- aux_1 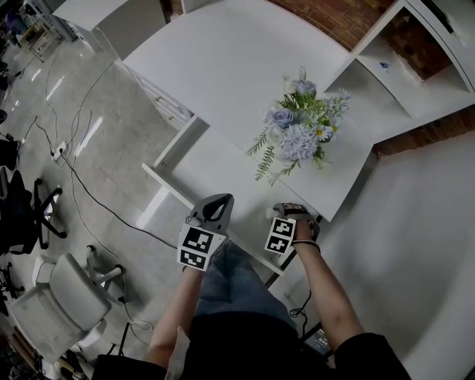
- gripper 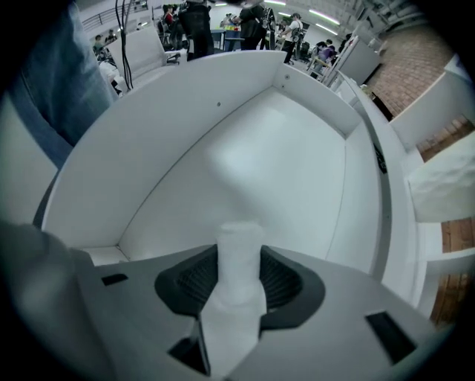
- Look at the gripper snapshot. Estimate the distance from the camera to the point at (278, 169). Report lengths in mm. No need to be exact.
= 163
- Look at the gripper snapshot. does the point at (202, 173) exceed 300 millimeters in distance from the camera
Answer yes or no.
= No.
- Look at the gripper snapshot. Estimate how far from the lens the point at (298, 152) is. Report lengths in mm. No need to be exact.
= 182
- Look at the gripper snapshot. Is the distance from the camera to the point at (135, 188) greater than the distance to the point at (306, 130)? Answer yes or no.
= No.
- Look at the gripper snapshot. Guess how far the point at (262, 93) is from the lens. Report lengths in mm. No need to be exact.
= 227
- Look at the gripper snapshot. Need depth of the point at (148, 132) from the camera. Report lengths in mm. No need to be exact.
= 84
